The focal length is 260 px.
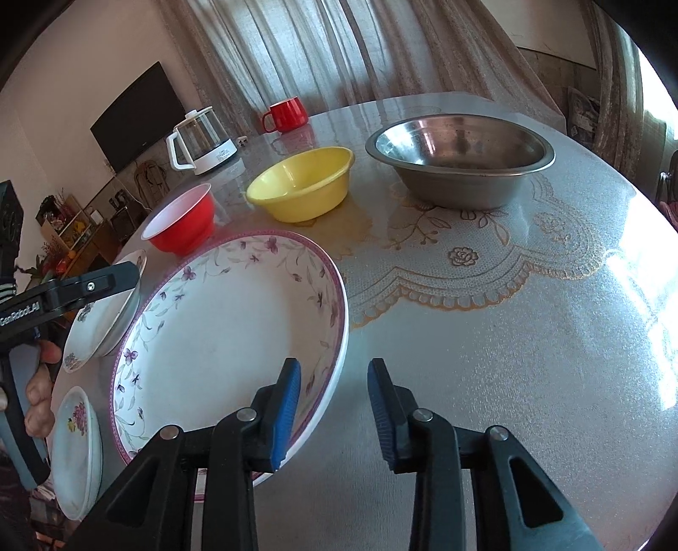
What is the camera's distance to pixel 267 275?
0.198 m

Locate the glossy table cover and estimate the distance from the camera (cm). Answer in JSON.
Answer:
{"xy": [487, 339], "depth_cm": 12.3}

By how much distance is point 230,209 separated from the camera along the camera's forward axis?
33.9cm

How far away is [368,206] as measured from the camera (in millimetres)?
233

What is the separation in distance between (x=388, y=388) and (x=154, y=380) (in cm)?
18.5

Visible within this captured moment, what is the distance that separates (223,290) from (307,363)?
0.361 ft

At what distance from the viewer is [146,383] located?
6.48 inches

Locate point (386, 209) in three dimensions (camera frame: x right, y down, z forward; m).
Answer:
(0.048, -0.078, 0.222)

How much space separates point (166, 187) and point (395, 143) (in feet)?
7.682

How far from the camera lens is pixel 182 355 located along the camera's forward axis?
0.178m

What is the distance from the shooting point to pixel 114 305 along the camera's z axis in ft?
0.903

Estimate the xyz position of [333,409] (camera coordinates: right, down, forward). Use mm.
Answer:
(0, 59, 126)

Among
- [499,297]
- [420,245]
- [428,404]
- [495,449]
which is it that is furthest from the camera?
[420,245]

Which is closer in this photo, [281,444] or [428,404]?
[281,444]

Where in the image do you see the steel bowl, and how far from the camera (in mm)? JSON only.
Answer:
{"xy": [459, 154], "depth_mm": 220}

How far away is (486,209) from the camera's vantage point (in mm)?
180

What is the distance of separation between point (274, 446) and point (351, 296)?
117mm

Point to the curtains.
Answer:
[321,54]

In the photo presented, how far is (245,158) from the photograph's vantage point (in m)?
0.525

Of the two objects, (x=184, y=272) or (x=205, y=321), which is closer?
(x=205, y=321)
